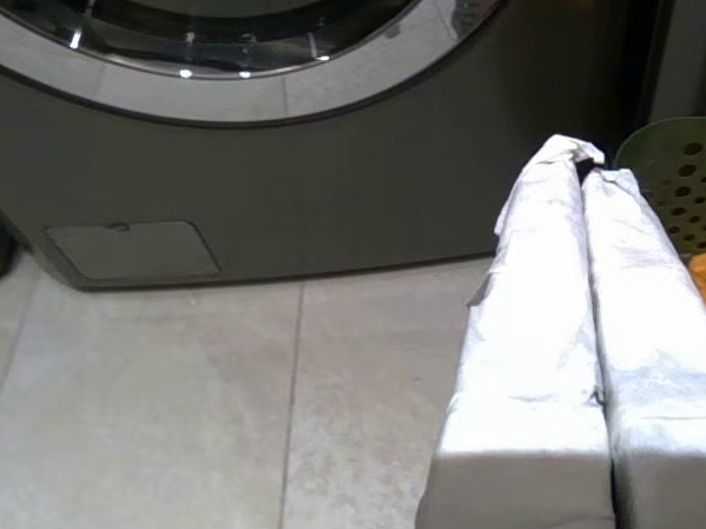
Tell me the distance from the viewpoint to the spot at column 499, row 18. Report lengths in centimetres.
Close to 63.4 cm.
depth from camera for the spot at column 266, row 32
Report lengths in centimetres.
Roughly 65.8 cm.
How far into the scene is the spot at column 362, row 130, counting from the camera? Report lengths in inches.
Approximately 29.3 in.
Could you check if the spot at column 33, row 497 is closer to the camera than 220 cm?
yes
